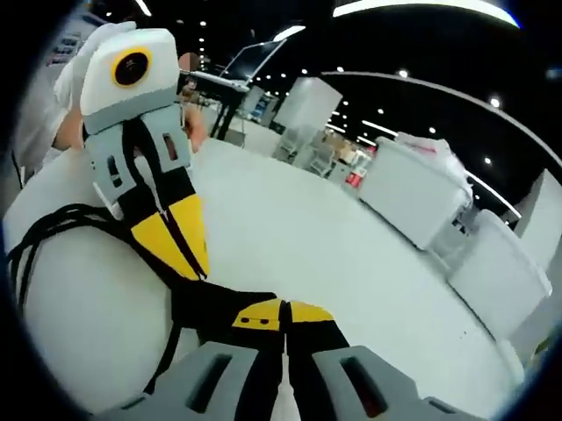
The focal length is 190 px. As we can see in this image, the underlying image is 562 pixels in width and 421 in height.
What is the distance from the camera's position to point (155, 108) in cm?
9.6

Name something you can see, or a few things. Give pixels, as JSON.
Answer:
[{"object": "dark band", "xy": [224, 303]}]

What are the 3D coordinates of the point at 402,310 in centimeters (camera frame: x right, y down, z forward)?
(14.1, 12.3, 17.6)

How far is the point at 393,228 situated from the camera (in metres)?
0.575

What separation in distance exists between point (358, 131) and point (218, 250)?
5603 millimetres

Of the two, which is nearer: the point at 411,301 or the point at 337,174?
the point at 411,301

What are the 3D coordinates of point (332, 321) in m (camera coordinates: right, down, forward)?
(0.021, 0.054, 0.078)

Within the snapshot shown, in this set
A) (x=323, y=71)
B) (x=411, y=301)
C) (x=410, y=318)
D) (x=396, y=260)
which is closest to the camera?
(x=410, y=318)

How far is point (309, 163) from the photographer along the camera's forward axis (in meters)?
3.313

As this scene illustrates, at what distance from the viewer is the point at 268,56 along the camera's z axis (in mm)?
460

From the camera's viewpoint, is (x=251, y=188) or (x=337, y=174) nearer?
(x=251, y=188)

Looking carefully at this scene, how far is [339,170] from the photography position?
9.318 ft

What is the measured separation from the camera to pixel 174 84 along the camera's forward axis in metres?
0.094

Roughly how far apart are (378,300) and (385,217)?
19.46 inches

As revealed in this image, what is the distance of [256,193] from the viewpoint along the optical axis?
0.920ft

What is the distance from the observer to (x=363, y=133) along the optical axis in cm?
474.1

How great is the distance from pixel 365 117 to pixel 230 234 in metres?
5.598

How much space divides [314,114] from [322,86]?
81.5 cm
